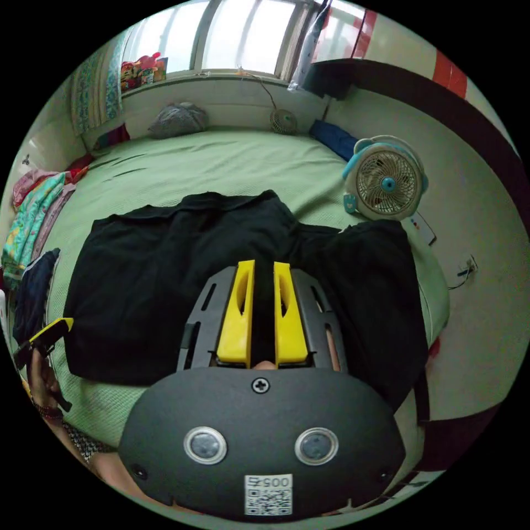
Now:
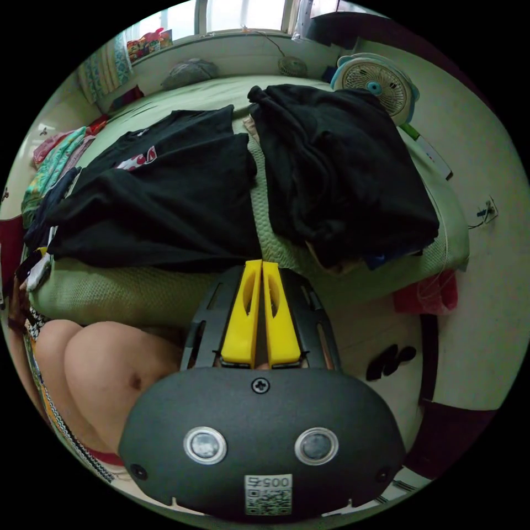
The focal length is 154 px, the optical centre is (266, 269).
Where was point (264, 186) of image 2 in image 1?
hidden
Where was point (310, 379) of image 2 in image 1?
on the gripper
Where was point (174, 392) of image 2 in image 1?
on the gripper
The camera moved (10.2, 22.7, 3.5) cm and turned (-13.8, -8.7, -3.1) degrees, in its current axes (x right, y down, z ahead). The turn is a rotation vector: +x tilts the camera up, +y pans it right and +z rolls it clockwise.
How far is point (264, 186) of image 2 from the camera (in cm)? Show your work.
Same point in image 1: hidden, so can't triangulate
Estimated depth ≈ 18.4 cm
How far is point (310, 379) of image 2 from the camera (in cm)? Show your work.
Same point in image 1: it moves with the camera, so can't triangulate
Estimated depth ≈ 4.5 cm
